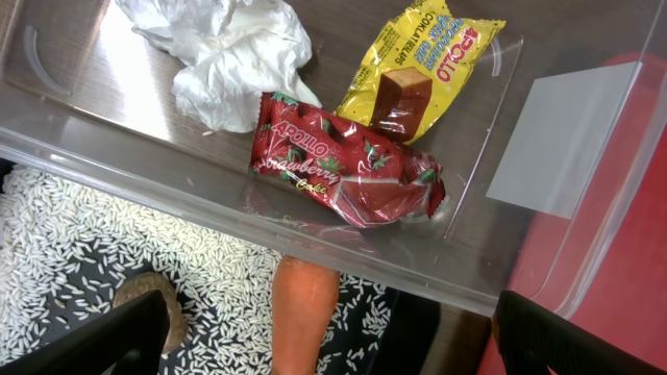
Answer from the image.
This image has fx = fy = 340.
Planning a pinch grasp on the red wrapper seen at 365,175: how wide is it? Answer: 5.0 cm
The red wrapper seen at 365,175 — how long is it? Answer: 10.6 cm
